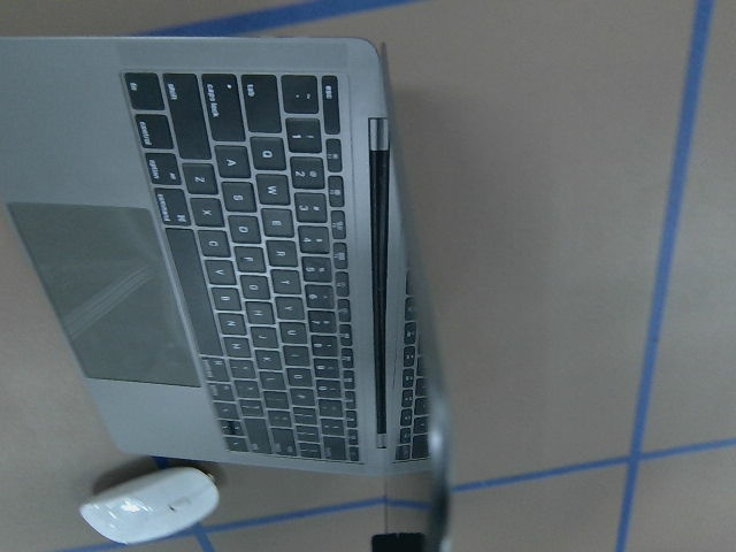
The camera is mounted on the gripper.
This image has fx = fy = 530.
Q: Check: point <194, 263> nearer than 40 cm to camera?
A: yes
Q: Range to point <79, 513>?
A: 46.6 cm
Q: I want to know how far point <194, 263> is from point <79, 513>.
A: 31.5 cm
